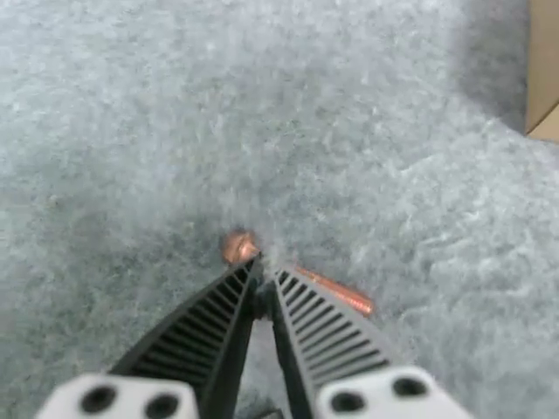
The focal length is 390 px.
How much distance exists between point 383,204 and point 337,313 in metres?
0.12

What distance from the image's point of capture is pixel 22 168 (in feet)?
0.75

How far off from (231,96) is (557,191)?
7.44 inches

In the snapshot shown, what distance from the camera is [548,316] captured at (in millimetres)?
179

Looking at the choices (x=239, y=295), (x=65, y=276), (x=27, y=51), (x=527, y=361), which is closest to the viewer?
(x=239, y=295)

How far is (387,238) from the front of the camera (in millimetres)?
199

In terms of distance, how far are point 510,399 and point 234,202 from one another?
0.15 m

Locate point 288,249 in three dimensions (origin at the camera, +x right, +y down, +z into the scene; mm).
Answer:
(4, 21, 199)

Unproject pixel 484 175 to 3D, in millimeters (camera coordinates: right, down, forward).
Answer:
(109, -17, 212)

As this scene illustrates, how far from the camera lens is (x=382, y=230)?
0.20 meters

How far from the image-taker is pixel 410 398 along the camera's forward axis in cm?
7.2

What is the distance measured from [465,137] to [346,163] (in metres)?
0.07

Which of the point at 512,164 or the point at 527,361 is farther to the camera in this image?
the point at 512,164

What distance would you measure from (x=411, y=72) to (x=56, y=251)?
228 millimetres

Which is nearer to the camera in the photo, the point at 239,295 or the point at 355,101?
the point at 239,295

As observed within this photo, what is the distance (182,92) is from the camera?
247 mm

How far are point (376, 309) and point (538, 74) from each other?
15.7cm

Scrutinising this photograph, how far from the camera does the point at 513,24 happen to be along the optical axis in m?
0.26

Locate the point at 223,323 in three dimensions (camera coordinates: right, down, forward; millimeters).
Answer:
(-14, 29, 99)

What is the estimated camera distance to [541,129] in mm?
209

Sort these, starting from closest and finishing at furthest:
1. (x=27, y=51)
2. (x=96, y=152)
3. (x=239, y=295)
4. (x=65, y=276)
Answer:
(x=239, y=295) → (x=65, y=276) → (x=96, y=152) → (x=27, y=51)

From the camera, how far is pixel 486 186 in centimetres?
20.9

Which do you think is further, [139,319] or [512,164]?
[512,164]
